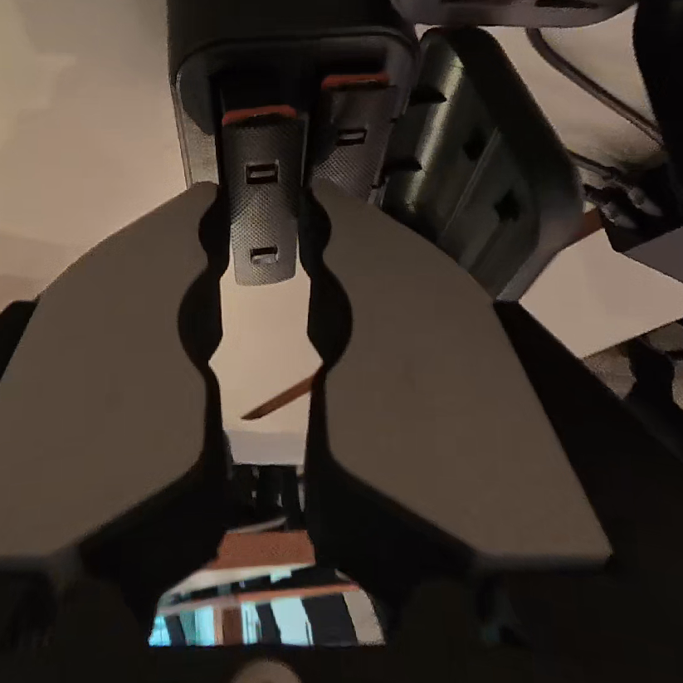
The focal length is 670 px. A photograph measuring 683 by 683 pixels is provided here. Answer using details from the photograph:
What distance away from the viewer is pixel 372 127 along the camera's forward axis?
0.13 m

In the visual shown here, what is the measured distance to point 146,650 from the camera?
0.06m

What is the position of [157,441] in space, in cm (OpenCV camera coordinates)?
(-2.1, 1.0, 7.5)

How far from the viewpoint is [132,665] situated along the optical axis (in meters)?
0.06

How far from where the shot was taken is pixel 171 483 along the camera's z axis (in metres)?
0.07

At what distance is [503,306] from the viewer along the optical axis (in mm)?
98

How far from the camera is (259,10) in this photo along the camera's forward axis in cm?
11.1

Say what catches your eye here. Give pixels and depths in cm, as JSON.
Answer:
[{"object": "black battery", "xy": [262, 217], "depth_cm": 13.5}]

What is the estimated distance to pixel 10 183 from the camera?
0.21 meters

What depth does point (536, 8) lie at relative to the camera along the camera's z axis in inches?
4.44
